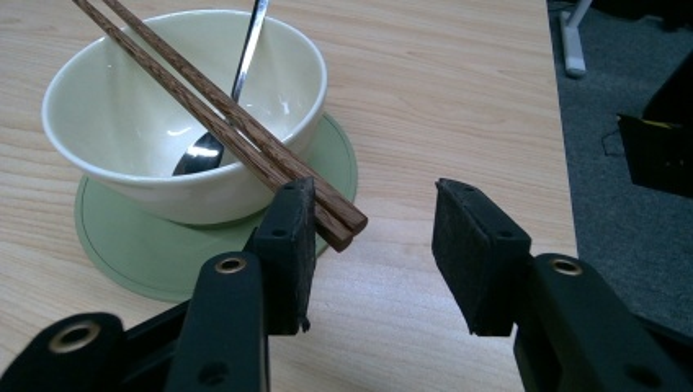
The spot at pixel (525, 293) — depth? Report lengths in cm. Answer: roughly 7.1 cm
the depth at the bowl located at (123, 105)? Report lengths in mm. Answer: roughly 185 mm
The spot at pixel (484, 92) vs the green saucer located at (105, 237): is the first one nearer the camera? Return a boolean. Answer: false
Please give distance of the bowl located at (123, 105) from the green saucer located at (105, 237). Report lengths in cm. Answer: roughly 7.0 cm
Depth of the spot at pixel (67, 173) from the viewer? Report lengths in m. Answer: roughly 0.213 m
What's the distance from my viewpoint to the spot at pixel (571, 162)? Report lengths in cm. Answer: roughly 110.8 cm
